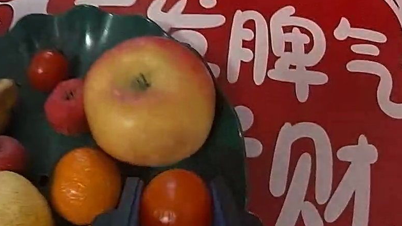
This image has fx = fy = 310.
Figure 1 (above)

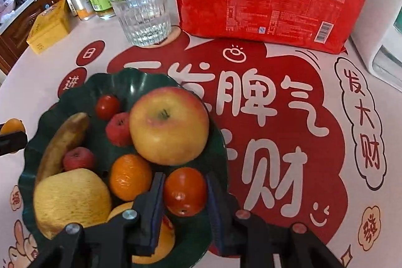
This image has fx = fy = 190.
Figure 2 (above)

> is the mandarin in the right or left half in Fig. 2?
left
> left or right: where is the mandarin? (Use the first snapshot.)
left
